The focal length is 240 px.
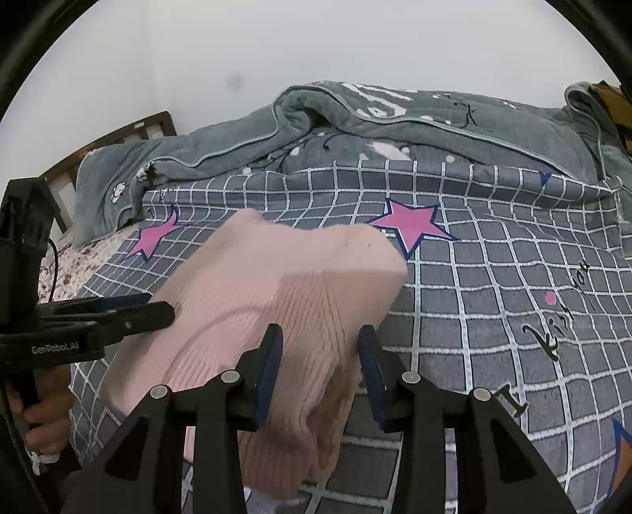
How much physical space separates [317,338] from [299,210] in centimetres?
29.9

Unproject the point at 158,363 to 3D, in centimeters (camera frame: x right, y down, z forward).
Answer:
(-10.1, 5.8, 11.9)

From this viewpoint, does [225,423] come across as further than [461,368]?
No

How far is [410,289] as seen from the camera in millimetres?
227

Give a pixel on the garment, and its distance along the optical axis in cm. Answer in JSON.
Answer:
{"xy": [284, 285], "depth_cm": 16.8}

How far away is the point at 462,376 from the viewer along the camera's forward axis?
0.142 m

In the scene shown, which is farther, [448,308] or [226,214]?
[226,214]

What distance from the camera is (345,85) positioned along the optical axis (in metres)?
0.445

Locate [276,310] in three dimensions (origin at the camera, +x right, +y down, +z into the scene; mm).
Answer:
(-28, 25, 150)

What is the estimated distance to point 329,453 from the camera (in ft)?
0.361

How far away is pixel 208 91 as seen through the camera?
73.8 cm

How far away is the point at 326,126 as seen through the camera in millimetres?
411

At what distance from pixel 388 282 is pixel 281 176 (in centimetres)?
30.1

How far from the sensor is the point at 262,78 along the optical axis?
66.0 cm

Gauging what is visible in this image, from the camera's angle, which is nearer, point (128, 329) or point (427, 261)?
point (128, 329)

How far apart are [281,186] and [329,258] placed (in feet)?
0.842

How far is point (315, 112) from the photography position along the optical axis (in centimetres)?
39.2

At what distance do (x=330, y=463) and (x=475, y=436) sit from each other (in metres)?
0.095
